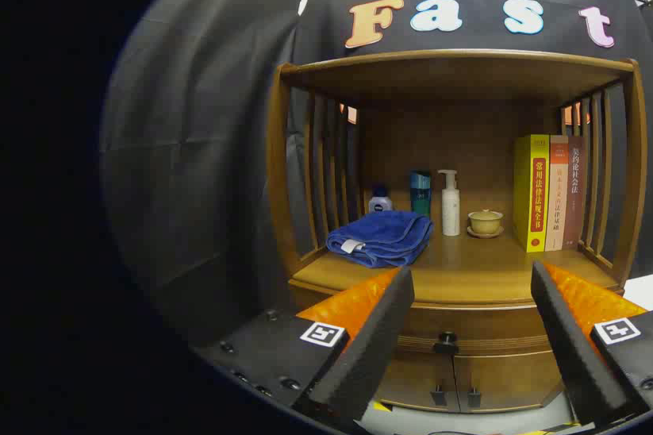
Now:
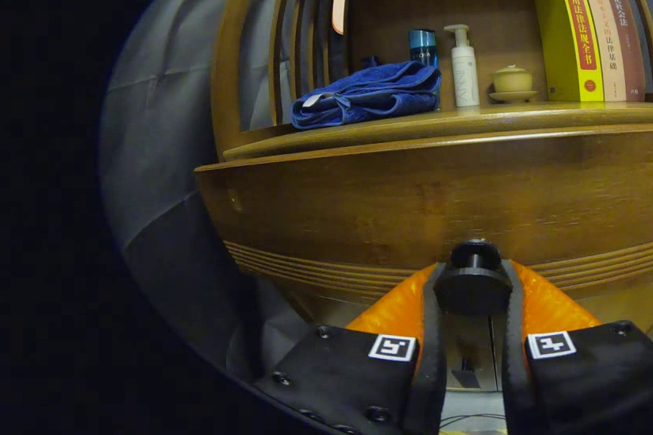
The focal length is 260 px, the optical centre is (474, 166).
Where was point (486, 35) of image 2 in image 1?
[470, 174]
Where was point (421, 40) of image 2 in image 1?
[419, 183]
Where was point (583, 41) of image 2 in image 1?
[536, 211]
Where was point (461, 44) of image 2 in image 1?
[450, 187]
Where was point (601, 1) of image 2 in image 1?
[560, 171]
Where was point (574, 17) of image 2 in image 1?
[534, 190]
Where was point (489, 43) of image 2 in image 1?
[472, 181]
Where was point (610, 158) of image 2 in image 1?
[512, 321]
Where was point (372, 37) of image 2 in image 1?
[379, 160]
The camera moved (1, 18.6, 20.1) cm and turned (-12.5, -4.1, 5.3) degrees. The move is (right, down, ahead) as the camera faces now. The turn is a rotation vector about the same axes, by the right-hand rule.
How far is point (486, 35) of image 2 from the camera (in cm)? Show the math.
Same point in image 1: (470, 174)
Lens distortion: too large to triangulate
Depth ≈ 47.9 cm
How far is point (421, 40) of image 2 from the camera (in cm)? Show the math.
Same point in image 1: (419, 183)
Lens distortion: too large to triangulate
Depth ≈ 42.7 cm
